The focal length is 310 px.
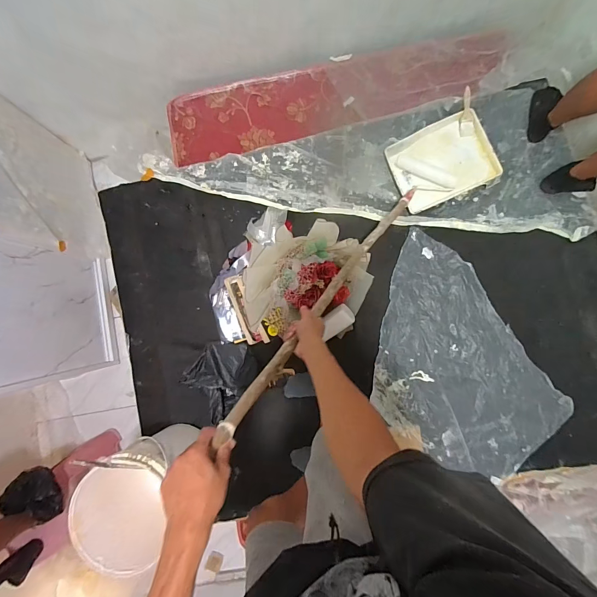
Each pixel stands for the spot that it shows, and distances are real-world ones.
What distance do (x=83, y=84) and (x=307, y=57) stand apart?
1.035 m

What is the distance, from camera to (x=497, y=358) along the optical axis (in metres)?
1.161

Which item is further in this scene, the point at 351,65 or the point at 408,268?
the point at 351,65

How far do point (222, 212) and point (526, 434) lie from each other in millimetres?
1439

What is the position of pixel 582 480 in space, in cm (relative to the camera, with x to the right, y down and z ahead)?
(109.9, 70.4, 122.9)

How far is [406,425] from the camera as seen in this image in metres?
1.167

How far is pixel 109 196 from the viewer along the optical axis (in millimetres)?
1361

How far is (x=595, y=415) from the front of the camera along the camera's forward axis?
1125 millimetres

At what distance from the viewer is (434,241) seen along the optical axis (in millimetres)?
1245

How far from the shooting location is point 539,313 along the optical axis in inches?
46.75

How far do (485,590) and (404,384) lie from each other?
104.5cm

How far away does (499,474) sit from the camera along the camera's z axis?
3.637 feet

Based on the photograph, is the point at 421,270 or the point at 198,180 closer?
the point at 421,270

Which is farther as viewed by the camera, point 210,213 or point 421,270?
point 210,213

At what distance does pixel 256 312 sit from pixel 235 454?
23.99 inches

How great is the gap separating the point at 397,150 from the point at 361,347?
0.811 m

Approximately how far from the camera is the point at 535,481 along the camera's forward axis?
127.3 cm

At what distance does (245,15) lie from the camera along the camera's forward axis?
130.6cm

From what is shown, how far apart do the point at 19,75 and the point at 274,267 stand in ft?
4.563

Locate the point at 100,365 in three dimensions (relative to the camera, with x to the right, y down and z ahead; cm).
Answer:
(-116.6, 39.4, 184.9)

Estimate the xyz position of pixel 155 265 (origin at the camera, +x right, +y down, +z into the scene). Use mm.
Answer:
(-624, -144, 1360)
